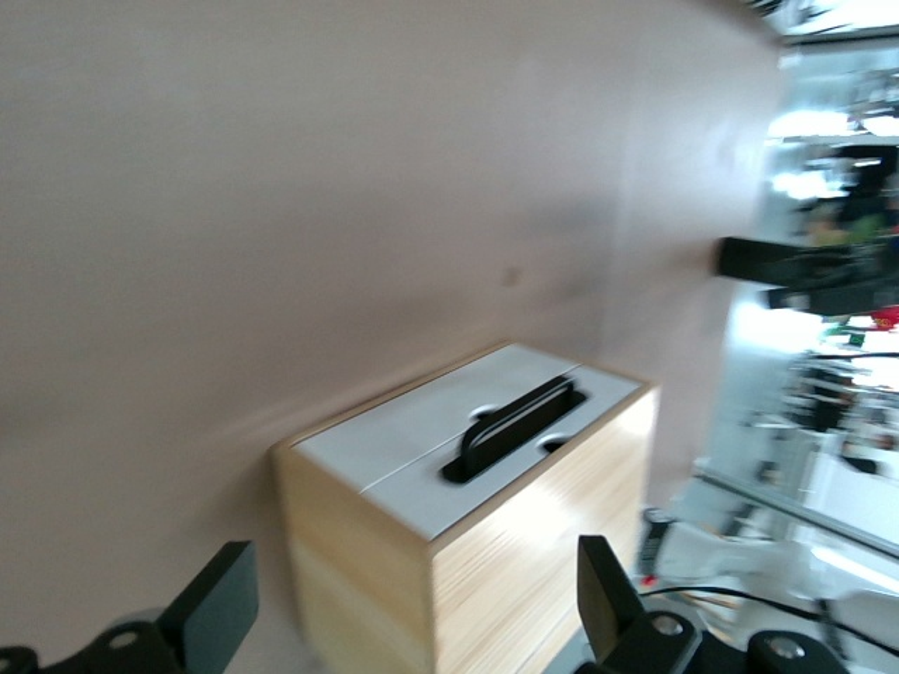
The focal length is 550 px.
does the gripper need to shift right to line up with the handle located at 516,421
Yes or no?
Yes
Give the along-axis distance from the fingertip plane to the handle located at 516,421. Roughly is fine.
Estimated 33 centimeters.
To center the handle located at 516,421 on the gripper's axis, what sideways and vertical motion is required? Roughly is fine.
Move 7 centimeters to the right and 4 centimeters down.
